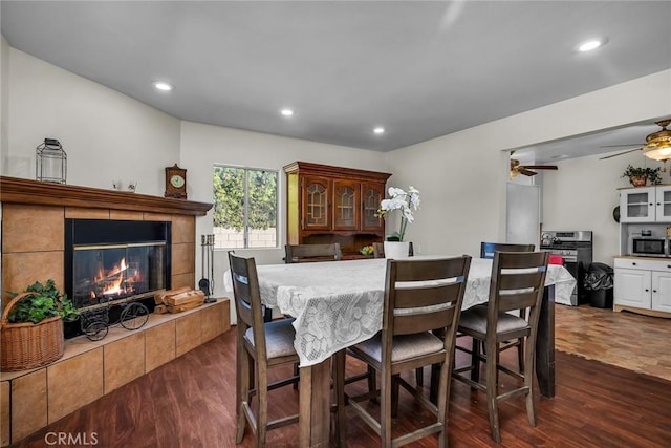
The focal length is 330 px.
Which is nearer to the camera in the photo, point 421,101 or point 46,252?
point 46,252

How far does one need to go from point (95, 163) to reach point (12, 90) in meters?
0.74

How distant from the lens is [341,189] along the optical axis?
464cm

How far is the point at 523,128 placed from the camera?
11.6 ft

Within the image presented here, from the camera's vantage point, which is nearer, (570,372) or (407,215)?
(407,215)

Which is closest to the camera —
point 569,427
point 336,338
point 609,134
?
point 336,338

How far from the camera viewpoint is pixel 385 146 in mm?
5133

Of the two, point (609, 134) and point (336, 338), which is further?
point (609, 134)

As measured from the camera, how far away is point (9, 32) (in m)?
2.12

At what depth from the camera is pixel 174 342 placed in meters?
2.95

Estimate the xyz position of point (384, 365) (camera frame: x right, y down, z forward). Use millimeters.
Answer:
(215, 625, 1450)

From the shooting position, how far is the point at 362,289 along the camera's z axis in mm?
1473

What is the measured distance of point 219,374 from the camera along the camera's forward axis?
8.71ft

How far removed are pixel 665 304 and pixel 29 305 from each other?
22.0 feet

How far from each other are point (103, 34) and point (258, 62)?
3.28 feet

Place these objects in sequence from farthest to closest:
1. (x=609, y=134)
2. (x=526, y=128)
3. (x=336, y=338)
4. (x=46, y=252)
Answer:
(x=609, y=134) > (x=526, y=128) > (x=46, y=252) > (x=336, y=338)

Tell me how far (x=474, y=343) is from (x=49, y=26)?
360 cm

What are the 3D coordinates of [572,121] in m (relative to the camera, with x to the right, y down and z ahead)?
(2.28, -0.99, 3.16)

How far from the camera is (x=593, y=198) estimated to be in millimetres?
5684

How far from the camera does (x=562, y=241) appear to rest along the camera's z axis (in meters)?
5.84

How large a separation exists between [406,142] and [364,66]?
2.41m

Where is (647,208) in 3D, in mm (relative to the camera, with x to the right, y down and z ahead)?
(4555, -230, 4793)

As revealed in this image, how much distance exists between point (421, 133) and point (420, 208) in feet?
3.55
